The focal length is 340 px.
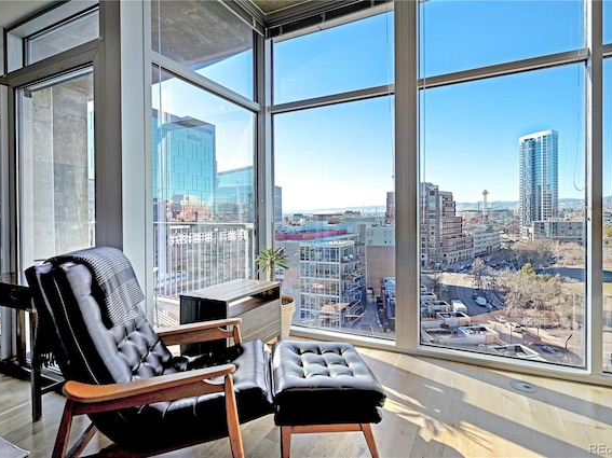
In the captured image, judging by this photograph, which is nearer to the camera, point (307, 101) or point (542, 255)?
point (542, 255)

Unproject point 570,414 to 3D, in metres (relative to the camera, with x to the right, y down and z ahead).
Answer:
(1.61, 1.13, 2.02)

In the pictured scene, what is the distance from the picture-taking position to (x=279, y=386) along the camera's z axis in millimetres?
1567

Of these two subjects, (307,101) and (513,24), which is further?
(307,101)

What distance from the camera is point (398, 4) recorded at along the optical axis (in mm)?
2927

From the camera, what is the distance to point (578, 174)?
2460 mm

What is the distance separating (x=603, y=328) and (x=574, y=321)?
0.17 m

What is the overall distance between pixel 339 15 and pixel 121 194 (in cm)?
262

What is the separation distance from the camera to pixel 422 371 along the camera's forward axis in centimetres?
263

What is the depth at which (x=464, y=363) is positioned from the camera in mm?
2762

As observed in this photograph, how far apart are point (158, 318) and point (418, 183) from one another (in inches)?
94.2

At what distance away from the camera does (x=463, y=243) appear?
2843 millimetres

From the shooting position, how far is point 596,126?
7.78ft

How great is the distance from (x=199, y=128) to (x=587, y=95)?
120 inches

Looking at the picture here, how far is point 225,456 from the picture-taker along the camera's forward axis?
1.70 metres

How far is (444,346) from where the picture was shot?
9.57ft

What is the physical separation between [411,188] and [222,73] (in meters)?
2.07

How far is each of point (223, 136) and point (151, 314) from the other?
1747mm

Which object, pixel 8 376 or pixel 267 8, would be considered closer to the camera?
pixel 8 376

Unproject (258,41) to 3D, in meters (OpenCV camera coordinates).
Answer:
(-0.51, -2.02, 3.63)

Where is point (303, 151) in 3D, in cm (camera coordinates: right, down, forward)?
(-2, -82, 354)
